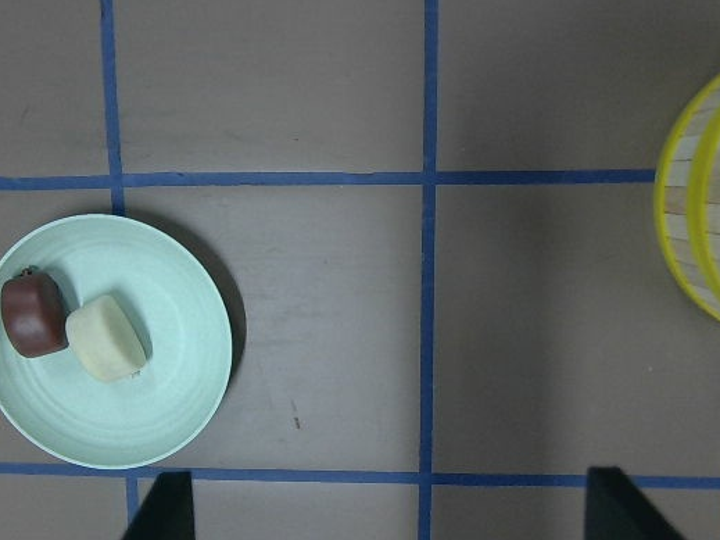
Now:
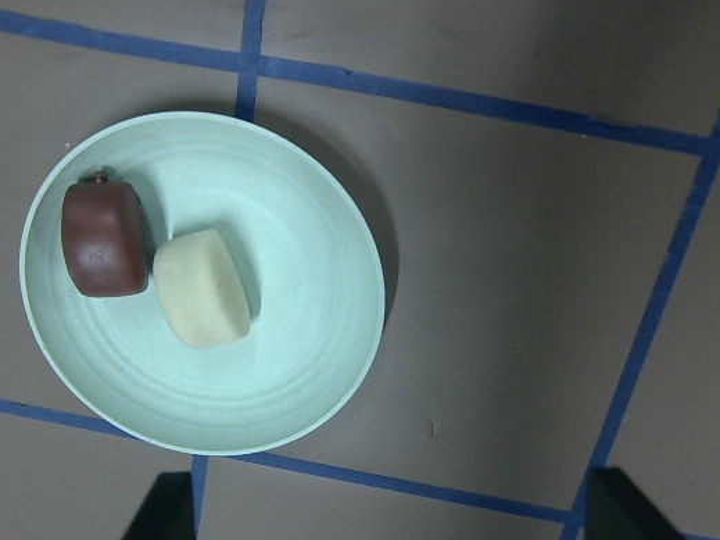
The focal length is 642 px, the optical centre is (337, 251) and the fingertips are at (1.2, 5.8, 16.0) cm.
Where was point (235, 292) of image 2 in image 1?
[126, 334]
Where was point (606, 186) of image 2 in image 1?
[367, 216]
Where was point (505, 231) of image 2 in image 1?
[309, 261]
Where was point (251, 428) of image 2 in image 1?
[160, 441]
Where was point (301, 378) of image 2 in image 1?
[190, 397]
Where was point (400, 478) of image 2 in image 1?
[281, 468]
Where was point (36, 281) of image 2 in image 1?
out of view
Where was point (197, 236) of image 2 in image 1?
[96, 300]
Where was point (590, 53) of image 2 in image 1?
[330, 132]
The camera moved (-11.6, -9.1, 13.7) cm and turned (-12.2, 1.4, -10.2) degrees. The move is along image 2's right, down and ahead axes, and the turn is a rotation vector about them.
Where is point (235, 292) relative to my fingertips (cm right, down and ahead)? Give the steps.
Same point in image 1: (126, 334)
Lens distortion: small
Corrected for the turn = (126, 334) rotated by (12.2, -1.4, 10.2) degrees = (109, 157)
Shift in y = 157 - 292 = -135 px
Pixels from centre = 157 - 251 = -94 px
Depth = (focal length * move down - pixels from centre * move ahead) / shift = (642 * (-9.1) - (-94) * 13.7) / (-135) = (-5842.2 - (-1287.8)) / (-135) = -4554.4 / (-135) = 33.7 cm
Right of the camera = (x - centre x) * depth / focal length = (235 - 337) * 33.7 / 642 = -5.4 cm
Down from the camera = (y - centre y) * depth / focal length = (292 - 251) * 33.7 / 642 = 2.2 cm
From the fingertips = (right, down, depth) - fingertips = (-5.4, 2.2, 33.7) - (1.2, 5.8, 16.0) = (-6.6, -3.6, 17.7) cm
Between the fingers? no
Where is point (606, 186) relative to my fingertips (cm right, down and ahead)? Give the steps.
Same point in image 1: (367, 216)
Lens distortion: small
Corrected for the turn = (367, 216) rotated by (12.2, -1.4, 10.2) degrees = (370, 81)
Shift in x = 370 - 606 = -236 px
Pixels from centre = 370 - 337 = 33 px
Depth = (focal length * move right - pixels from centre * move ahead) / shift = (642 * (-11.6) - 33 * 13.7) / (-236) = (-7447.2 - 452.1) / (-236) = -7899.3 / (-236) = 33.5 cm
Right of the camera = (x - centre x) * depth / focal length = (606 - 337) * 33.5 / 642 = 14.0 cm
Down from the camera = (y - centre y) * depth / focal length = (186 - 251) * 33.5 / 642 = -3.4 cm
From the fingertips = (right, down, depth) - fingertips = (14.0, -3.4, 33.5) - (1.2, 5.8, 16.0) = (12.8, -9.2, 17.5) cm
Between the fingers? no
